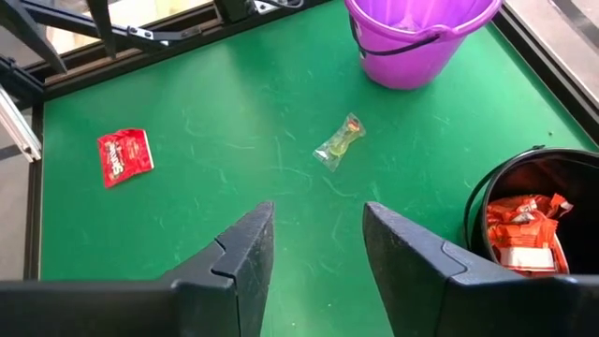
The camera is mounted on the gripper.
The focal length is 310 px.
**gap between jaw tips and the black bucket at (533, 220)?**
Something like 272 millimetres.

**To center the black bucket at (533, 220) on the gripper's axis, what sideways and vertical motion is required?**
To line the gripper up with the black bucket at (533, 220) in its own frame, it should move 209 millimetres to the right and 89 millimetres down.

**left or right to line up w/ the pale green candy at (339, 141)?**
Right, judging by the image.

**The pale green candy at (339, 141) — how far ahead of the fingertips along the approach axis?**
It's 299 millimetres.

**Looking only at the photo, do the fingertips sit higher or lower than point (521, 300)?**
In the photo, the fingertips appear higher than point (521, 300).

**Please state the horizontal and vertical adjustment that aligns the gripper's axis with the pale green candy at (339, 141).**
Shift 45 millimetres to the right and 57 millimetres down.

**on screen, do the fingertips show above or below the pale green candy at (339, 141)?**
The fingertips appear below the pale green candy at (339, 141) in the photo.

